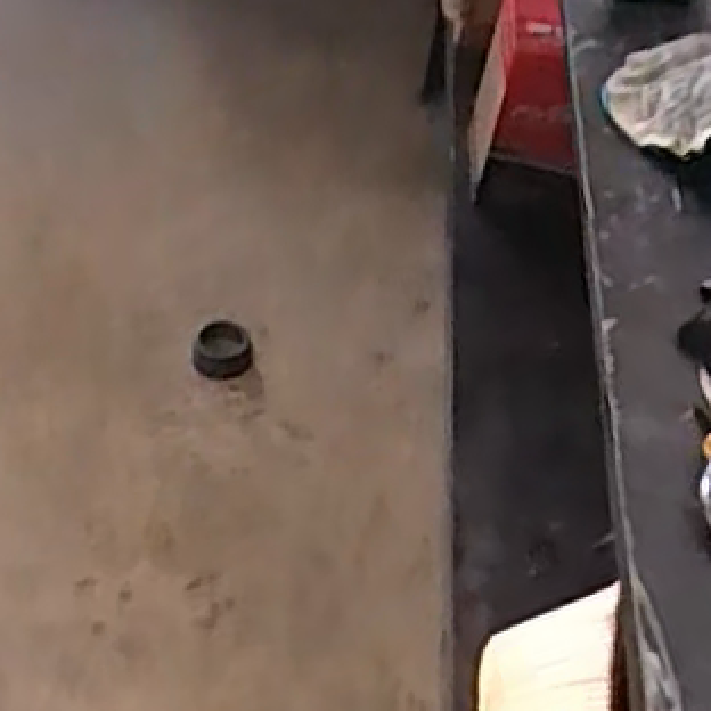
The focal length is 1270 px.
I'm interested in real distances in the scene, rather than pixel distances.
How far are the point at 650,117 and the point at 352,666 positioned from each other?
0.93m

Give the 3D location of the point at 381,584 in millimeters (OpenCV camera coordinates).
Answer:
(34, 321, 1778)

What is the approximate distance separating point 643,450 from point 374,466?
118.5cm

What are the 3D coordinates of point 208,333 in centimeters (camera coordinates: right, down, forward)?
(-25.1, -3.6, 215.5)

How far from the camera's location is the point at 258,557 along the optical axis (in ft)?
5.96

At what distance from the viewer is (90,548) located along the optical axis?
1.81m

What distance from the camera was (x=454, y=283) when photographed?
2116 millimetres

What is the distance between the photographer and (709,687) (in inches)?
25.29

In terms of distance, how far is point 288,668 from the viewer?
1702mm

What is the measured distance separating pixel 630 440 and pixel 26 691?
112.8 cm

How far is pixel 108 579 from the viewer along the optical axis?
5.815ft

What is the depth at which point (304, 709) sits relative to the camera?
166.0cm

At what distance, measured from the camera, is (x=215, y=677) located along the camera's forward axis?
1683 millimetres

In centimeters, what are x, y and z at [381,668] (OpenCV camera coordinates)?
(3.4, 42.0, 169.7)

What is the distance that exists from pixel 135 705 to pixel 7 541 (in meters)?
0.35

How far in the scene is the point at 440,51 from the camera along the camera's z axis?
2840 millimetres
